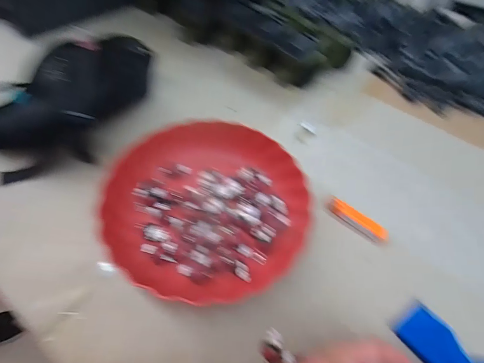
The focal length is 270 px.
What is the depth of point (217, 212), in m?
0.325
